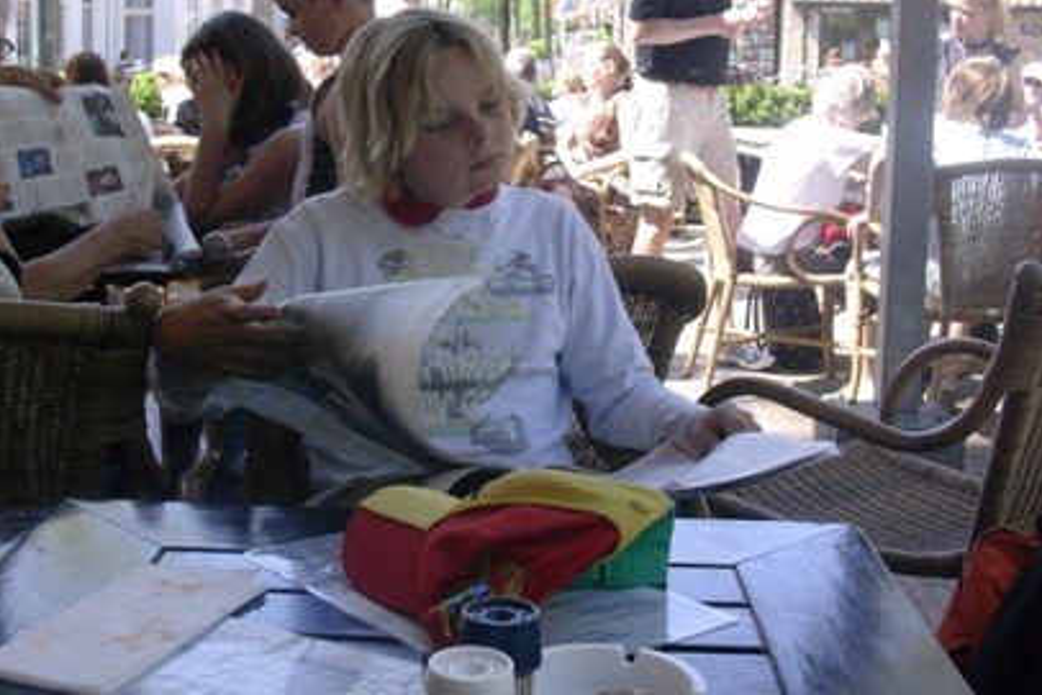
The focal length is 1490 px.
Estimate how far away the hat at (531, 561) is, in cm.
110.0
